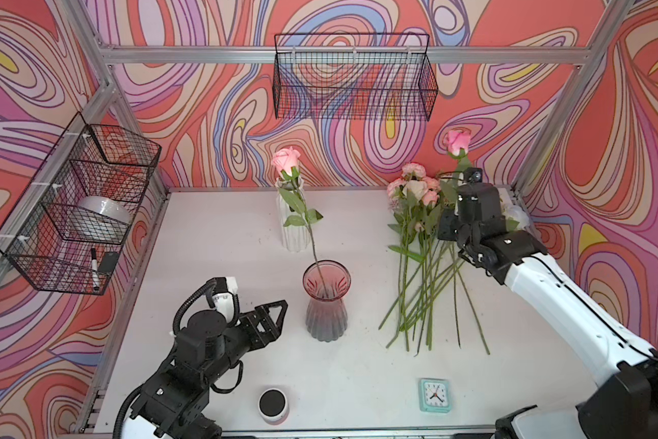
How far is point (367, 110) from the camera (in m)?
1.082
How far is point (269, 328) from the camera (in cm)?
65.2
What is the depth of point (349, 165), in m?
1.223
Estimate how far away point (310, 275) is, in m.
0.788
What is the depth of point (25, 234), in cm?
64.5
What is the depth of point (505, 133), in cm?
114.3
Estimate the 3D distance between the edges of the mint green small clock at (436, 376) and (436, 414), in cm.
7.5
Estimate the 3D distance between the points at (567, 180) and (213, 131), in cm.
102.6
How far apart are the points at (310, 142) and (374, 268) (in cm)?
43.2
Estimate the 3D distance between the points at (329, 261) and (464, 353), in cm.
40.7
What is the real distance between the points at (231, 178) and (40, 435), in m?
0.805
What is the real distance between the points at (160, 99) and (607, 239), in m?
1.195
